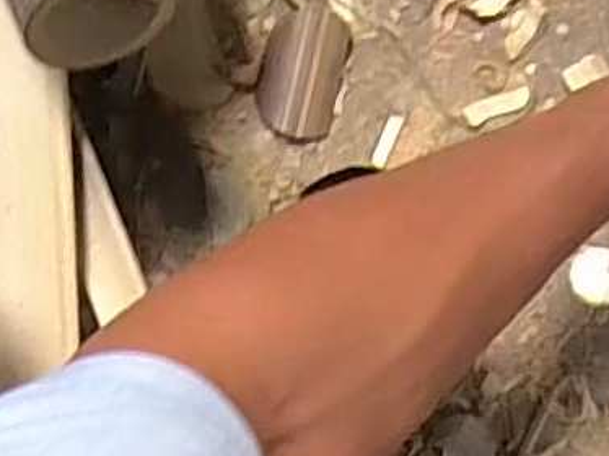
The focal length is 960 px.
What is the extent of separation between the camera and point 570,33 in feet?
1.774

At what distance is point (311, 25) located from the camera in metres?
0.539

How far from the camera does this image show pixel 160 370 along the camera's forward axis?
8.83 inches

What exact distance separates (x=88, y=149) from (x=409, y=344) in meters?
0.251

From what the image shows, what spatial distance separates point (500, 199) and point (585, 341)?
0.744 feet

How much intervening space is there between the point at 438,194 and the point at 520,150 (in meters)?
0.043

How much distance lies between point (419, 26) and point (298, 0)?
6.9 centimetres

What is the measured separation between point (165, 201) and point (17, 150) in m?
0.096

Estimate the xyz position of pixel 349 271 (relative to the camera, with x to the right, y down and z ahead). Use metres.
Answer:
(0.013, 0.012, 0.274)

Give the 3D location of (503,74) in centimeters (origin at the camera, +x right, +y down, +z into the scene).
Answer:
(11.0, -8.5, 53.7)

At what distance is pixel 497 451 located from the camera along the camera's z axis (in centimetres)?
50.6

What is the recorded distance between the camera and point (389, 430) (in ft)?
0.913

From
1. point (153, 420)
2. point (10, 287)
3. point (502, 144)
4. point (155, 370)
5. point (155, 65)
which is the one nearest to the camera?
point (153, 420)

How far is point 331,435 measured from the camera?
26.1 centimetres

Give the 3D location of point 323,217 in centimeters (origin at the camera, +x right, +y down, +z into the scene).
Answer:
(0.5, -0.3, 28.3)

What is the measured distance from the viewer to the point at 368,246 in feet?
0.924

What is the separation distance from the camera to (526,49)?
1.764 ft

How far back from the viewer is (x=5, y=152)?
0.472 meters

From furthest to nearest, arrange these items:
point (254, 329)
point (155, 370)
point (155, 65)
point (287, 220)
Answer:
point (155, 65) → point (287, 220) → point (254, 329) → point (155, 370)

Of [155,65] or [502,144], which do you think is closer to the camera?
[502,144]

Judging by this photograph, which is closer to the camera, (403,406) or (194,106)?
(403,406)

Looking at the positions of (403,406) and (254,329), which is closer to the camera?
(254,329)

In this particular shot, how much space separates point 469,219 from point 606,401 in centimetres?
25.0
